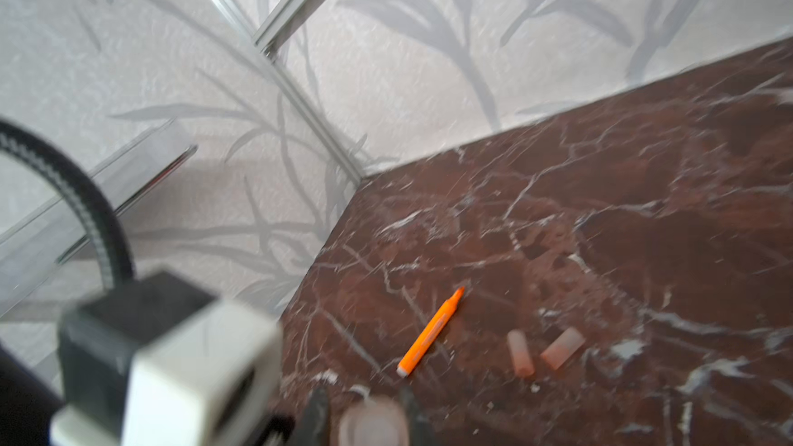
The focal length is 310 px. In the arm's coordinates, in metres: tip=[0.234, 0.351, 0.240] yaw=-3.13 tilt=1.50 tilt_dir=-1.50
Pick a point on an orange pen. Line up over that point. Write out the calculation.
Orange pen: pixel (434, 327)
Spot straight below the gripper: (354, 400)
Gap right in the picture ≈ -0.047 m, after correcting for the viewing angle (in raw pixels, the point is right of the landing spot)
Gap up in the picture ≈ 0.196 m
Picture right, in the arm's axes = (cos(yaw), sin(yaw)) = (cos(-3.13), sin(-3.13)) = (-1.000, -0.012)
Picture up, in the arm's axes = (-sin(yaw), cos(yaw)) = (0.012, -1.000)
Move = gap right × picture right + gap up × picture up = -0.047 × (-1.000, -0.012) + 0.196 × (0.012, -1.000) = (0.049, -0.195) m
Target = tip + move = (0.234, 0.351) + (0.049, -0.195) = (0.283, 0.156) m
Distance to move = √(0.049² + (-0.195)²) = 0.201 m
Already lined up (within 0.02 m)? 0.201 ≥ 0.02, so no
